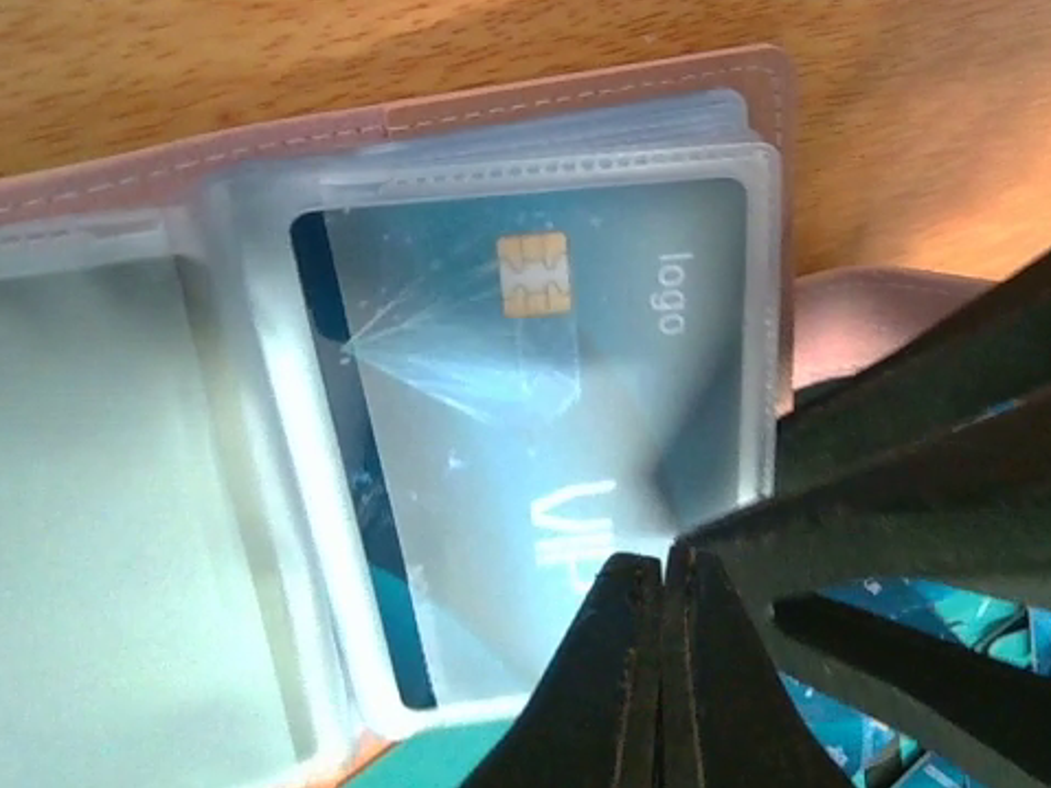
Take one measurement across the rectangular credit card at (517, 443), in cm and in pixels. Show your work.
Actual size ≈ 5.4 cm
Endpoints: (344, 463), (739, 418)
Apparent size = √((739 − 344)² + (463 − 418)²) = 398 px
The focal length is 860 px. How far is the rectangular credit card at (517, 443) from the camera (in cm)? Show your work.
Depth = focal length × actual size / apparent size = 860 × 5.4 / 398 = 11.7 cm
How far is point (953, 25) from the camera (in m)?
0.14
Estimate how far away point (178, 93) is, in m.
0.10
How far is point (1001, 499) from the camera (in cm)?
7.8
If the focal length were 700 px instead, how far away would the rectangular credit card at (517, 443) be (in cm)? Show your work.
Depth = focal length × actual size / apparent size = 700 × 5.4 / 398 = 9.5 cm
